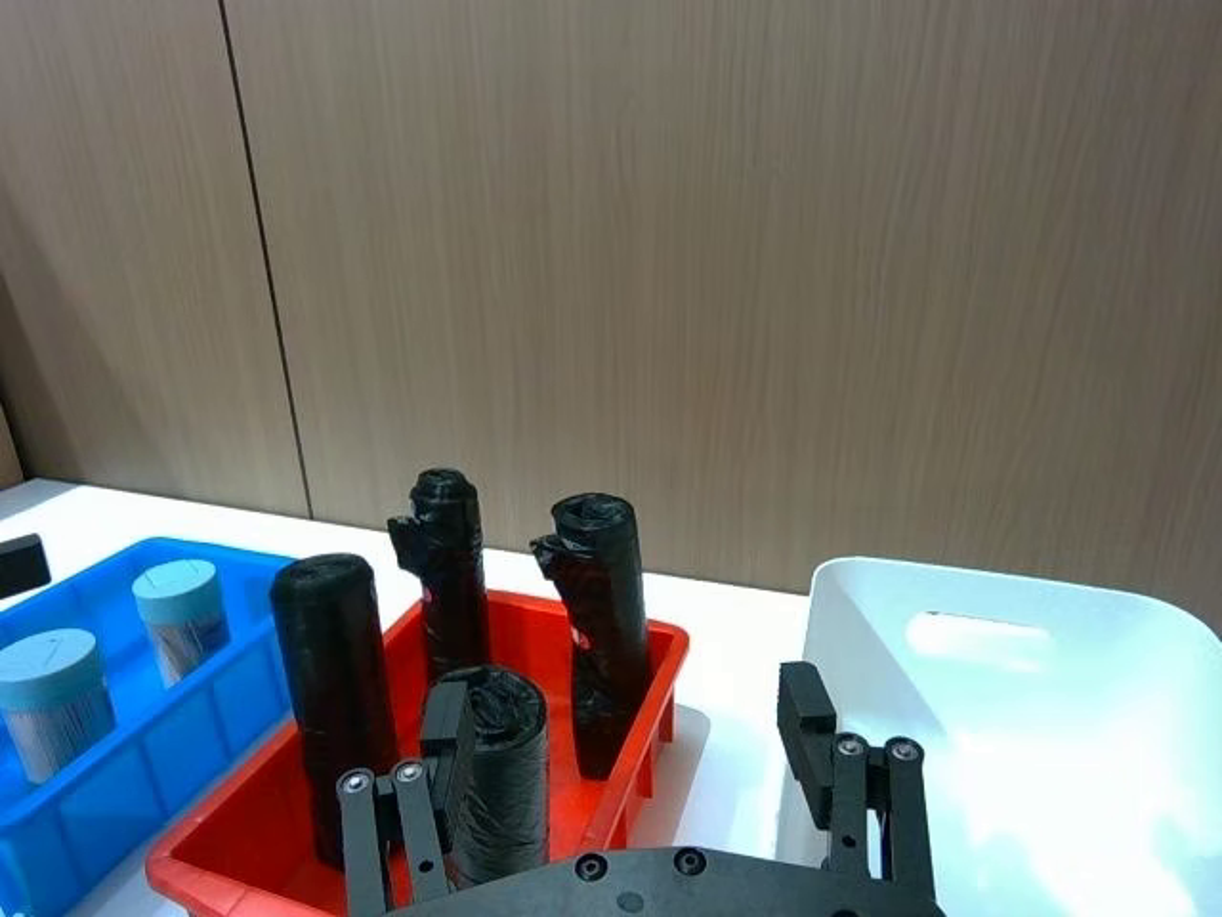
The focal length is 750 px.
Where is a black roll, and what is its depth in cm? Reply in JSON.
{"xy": [325, 600], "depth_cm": 32.7}
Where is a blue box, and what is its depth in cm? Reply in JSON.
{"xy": [69, 826], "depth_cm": 34.9}
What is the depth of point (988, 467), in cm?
55.0
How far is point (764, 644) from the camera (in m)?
0.566
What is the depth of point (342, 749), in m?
0.348
